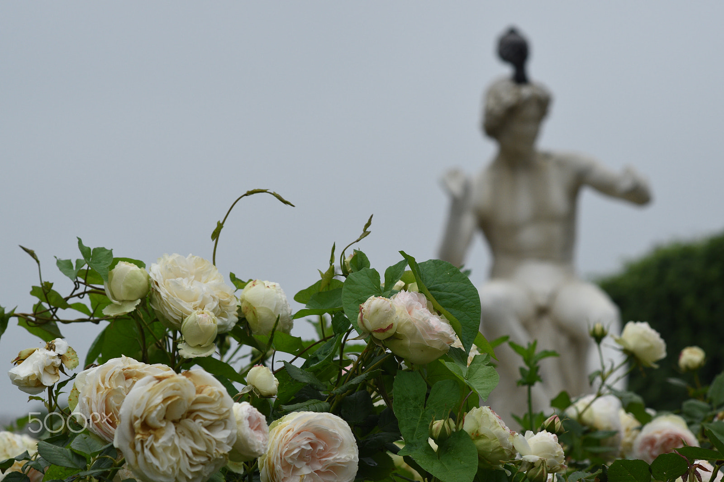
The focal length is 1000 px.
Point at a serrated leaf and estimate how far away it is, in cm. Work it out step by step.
Pixel: (359, 291)
Endpoints: (347, 318), (370, 269)
Size in the image = √((370 − 347)² + (318 − 269)²) = 54 px
Actual size ≈ 4.1 cm
Distance from the camera = focal length × actual size ÷ size in the image = 1000 × 4.1 ÷ 54 = 75.9 cm
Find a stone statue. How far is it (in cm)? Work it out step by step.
Pixel: (532, 240)
Endpoints: (512, 29), (546, 405)
Size in the image = √((546 − 512)² + (405 − 29)²) = 378 px
Actual size ≈ 127.7 cm
Distance from the camera = focal length × actual size ÷ size in the image = 1000 × 127.7 ÷ 378 = 337.8 cm
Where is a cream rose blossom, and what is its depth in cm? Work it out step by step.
Pixel: (109, 391)
Endpoints: (85, 418), (137, 361)
Size in the image = √((137 − 85)² + (418 − 361)²) = 77 px
Actual size ≈ 5.5 cm
Distance from the camera = focal length × actual size ÷ size in the image = 1000 × 5.5 ÷ 77 = 71.4 cm
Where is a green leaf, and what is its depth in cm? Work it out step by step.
Pixel: (450, 297)
Endpoints: (402, 251), (492, 354)
Size in the image = √((492 − 402)² + (354 − 251)²) = 137 px
Actual size ≈ 10.5 cm
Distance from the camera = focal length × actual size ÷ size in the image = 1000 × 10.5 ÷ 137 = 76.6 cm
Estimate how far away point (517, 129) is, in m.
3.394
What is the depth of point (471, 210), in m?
3.368
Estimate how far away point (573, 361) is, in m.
3.281
